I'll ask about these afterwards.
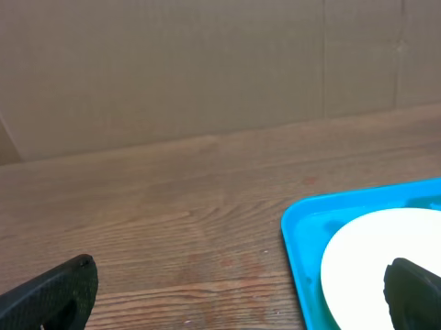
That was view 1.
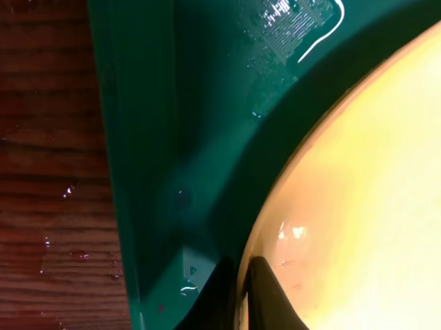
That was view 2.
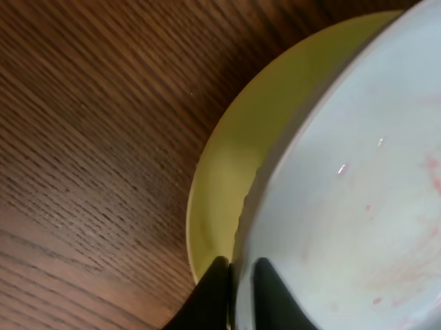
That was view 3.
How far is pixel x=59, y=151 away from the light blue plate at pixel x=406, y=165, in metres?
0.139 m
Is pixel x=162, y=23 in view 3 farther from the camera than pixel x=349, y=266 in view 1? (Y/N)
N
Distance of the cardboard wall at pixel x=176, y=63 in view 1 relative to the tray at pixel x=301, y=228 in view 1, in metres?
0.394 m
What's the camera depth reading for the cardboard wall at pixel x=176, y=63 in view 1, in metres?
0.569 m
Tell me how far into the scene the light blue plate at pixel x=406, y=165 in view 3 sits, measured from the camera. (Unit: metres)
0.098 m
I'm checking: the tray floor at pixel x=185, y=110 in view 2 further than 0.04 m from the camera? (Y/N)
Y
